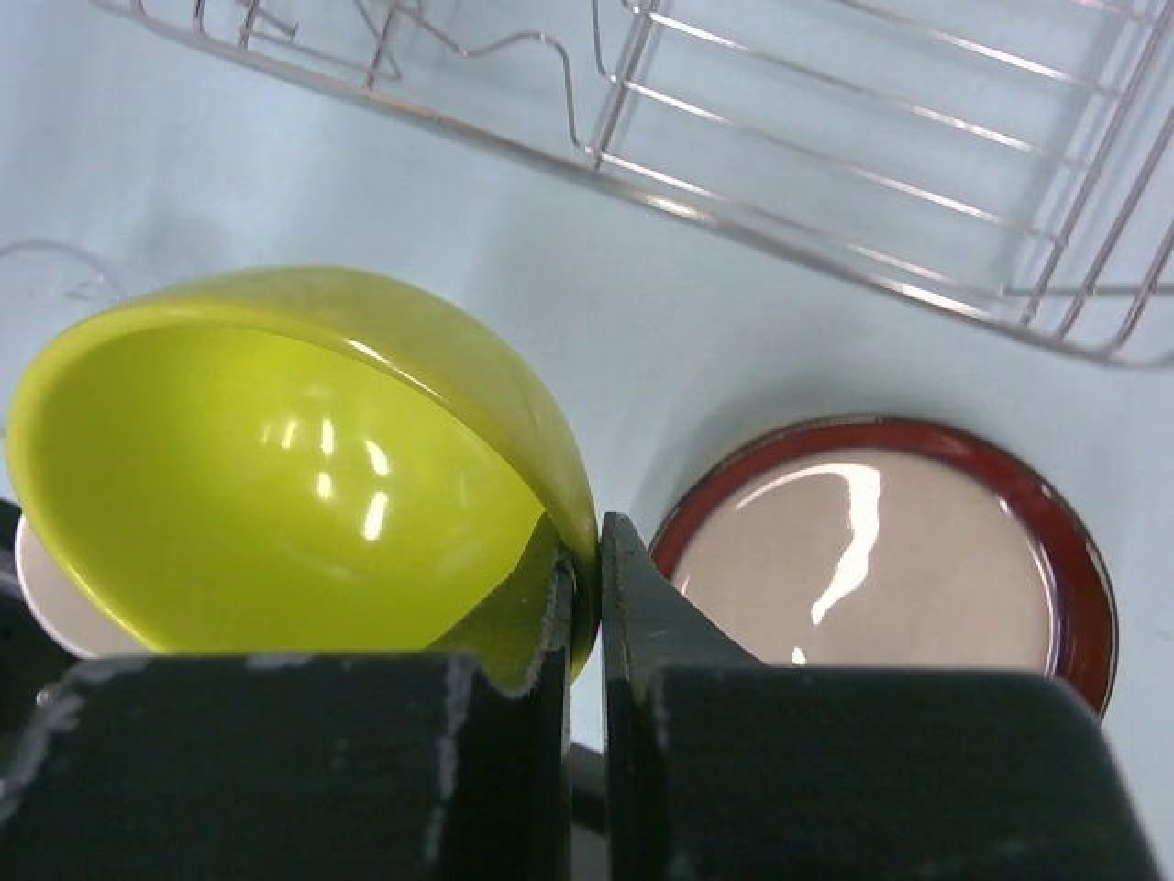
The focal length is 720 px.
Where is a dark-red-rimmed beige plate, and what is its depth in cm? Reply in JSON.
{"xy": [846, 542], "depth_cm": 32.6}
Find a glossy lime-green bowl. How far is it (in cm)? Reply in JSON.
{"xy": [266, 459], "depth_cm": 17.1}
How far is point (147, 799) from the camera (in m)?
0.03
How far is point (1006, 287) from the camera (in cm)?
31.5
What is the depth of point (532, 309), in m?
0.34
